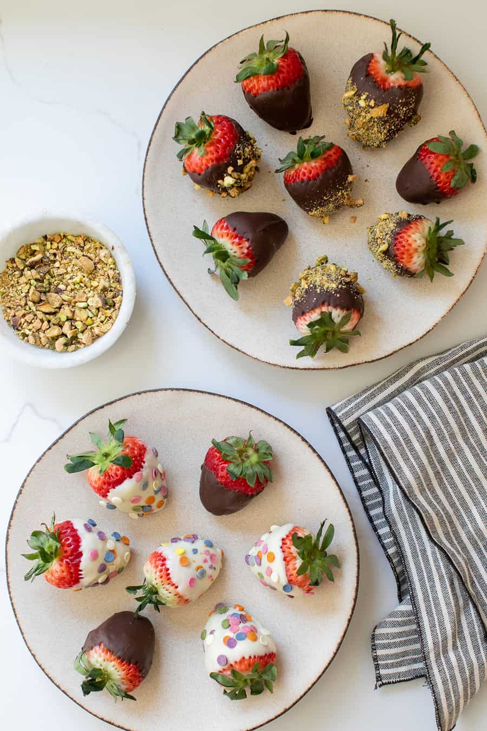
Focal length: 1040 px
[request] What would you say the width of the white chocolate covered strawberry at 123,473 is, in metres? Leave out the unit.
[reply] 0.045
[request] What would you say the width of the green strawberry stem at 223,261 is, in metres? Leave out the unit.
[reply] 0.026
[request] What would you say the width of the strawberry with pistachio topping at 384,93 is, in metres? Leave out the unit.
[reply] 0.044
